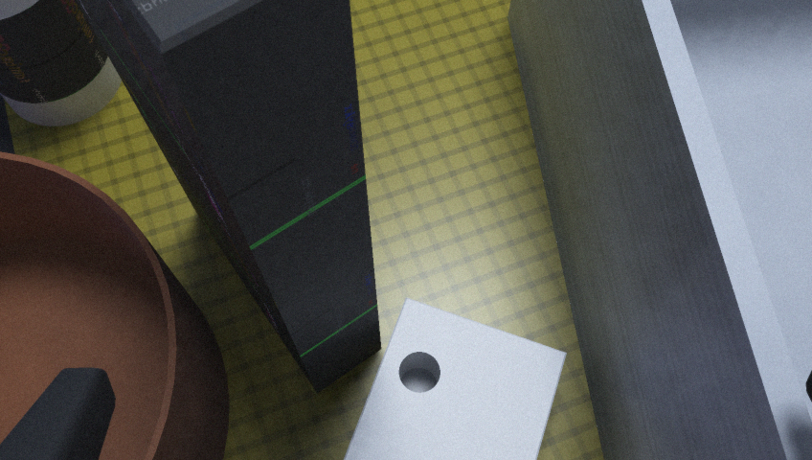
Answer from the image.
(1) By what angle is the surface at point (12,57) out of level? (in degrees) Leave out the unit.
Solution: 90
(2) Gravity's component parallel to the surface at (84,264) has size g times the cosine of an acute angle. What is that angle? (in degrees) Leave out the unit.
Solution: 90
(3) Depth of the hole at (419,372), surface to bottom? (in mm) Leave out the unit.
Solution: 19
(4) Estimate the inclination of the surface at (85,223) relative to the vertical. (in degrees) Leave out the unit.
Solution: 0
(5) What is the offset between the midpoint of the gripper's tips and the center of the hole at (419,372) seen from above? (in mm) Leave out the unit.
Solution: 26
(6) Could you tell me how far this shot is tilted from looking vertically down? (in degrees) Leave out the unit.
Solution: 25
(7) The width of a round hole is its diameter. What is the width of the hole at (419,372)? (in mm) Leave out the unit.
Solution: 12
